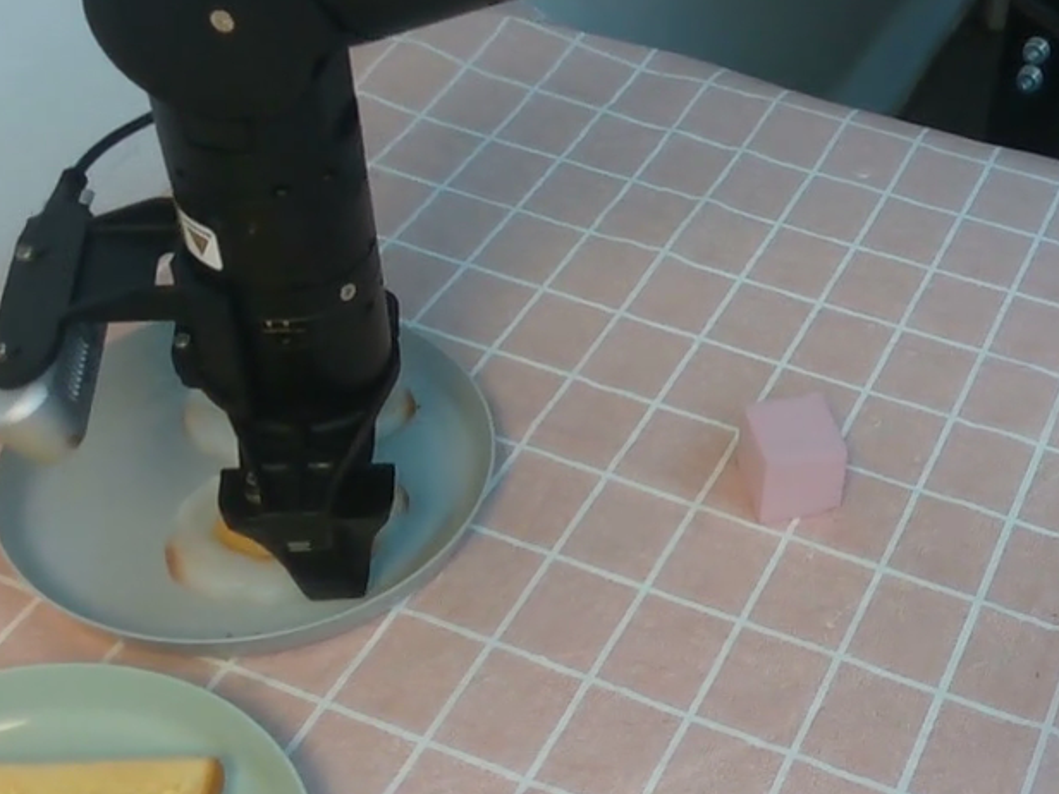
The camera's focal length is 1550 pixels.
Q: To pick up the pink cube, how wide is it across in meters? Digits only.
A: 0.043
Q: Checking: how far is the pink cube from my camera right now in meters? Digits only.
A: 0.629
